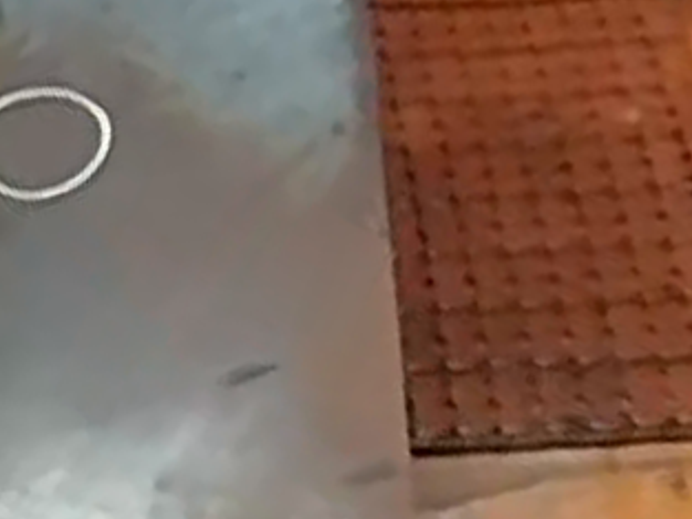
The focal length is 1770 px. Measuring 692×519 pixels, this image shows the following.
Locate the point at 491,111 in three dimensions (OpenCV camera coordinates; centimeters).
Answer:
(6.5, -6.6, 80.8)

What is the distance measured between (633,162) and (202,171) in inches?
11.57

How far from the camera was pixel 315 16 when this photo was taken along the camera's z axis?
0.593m

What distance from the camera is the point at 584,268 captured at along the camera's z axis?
763mm

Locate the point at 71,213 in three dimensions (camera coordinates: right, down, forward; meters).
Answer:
(-0.085, -0.015, 0.546)

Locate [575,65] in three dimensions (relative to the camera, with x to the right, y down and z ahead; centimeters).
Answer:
(10.4, -8.9, 82.6)

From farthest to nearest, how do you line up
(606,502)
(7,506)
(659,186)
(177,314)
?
(659,186)
(606,502)
(177,314)
(7,506)

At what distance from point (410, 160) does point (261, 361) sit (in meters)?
0.285

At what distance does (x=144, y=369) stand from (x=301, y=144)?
9.6 cm

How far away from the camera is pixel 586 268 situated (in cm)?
76.3

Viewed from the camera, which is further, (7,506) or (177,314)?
(177,314)

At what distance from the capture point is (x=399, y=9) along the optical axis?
83.4 centimetres

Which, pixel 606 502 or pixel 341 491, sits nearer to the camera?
pixel 341 491

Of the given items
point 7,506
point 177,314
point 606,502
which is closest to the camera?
point 7,506

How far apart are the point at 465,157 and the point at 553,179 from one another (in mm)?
40

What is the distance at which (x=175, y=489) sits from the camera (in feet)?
1.606

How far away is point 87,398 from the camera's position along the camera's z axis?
506mm

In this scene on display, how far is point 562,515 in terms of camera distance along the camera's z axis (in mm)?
702

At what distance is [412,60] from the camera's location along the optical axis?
2.699 ft

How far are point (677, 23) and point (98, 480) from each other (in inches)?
17.69

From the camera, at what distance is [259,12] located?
59.6 centimetres

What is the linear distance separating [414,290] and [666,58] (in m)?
0.177

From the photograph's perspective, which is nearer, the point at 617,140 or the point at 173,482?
the point at 173,482
